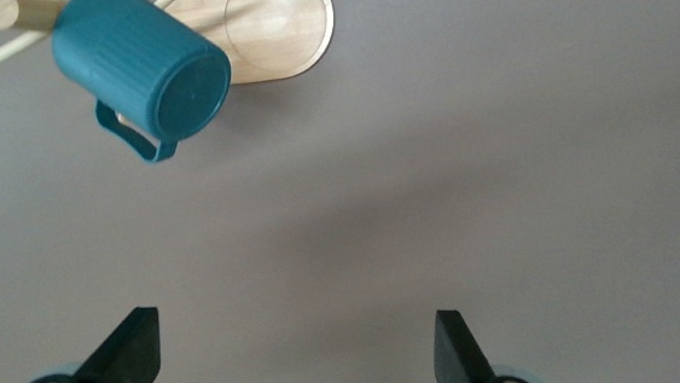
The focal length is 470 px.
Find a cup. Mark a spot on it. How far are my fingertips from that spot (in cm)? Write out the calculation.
Where the fingertips would meet: pixel (299, 319), depth: about 16.4 cm
Cup: pixel (144, 76), depth: about 29.1 cm
Forward = object depth - fingertip depth = 29.1 - 16.4 = 12.7 cm
Right of the fingertips: about -10.4 cm
Down from the fingertips: about -10.3 cm
Distance = sqrt(forward^2 + right^2 + down^2) = sqrt(12.7^2 + (-10.4)^2 + (-10.3)^2) = 19.4 cm
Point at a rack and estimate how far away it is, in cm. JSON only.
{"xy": [272, 16], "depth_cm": 54.1}
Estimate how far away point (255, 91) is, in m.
0.563
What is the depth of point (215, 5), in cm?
54.4
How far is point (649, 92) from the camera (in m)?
0.535
